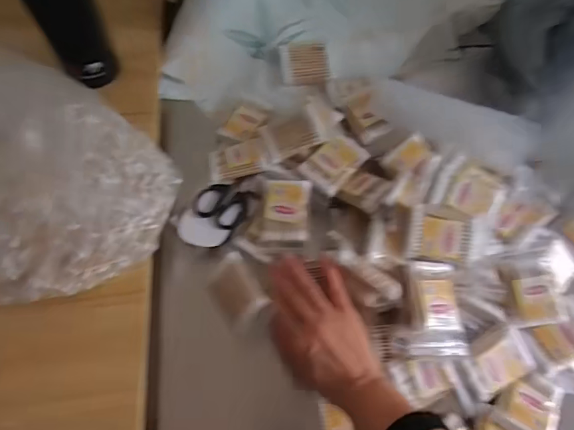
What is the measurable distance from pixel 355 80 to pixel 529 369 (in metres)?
0.400

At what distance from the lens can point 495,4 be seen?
573mm

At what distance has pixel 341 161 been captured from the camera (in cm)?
55.0

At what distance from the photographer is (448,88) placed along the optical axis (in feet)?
2.210

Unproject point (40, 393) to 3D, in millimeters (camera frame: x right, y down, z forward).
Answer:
(-246, 179, 454)

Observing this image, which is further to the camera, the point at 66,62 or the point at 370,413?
the point at 66,62

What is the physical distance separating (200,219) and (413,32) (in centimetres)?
38.5

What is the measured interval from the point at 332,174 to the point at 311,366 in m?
0.223

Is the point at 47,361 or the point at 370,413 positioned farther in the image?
the point at 47,361

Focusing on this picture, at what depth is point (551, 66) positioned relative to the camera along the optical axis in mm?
549

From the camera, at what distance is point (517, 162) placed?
52.8 cm

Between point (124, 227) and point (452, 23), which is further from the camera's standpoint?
point (452, 23)

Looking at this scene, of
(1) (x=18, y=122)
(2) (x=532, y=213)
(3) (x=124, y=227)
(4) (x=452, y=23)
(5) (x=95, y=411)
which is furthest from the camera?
(4) (x=452, y=23)

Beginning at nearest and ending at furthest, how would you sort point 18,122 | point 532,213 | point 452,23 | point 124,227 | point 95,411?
point 18,122 → point 124,227 → point 95,411 → point 532,213 → point 452,23

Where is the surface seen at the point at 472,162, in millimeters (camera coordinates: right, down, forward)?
(212, -60, 519)

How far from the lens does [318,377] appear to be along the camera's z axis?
417 mm

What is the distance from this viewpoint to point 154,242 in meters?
0.475

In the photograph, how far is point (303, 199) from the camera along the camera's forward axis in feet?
1.728

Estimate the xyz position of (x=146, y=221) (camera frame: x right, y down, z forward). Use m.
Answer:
(-0.142, 0.007, 0.460)

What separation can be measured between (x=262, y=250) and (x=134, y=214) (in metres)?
0.155

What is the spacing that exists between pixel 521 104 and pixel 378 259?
0.947 feet

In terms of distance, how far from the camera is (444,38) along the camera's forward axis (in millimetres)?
646

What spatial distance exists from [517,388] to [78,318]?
467 mm
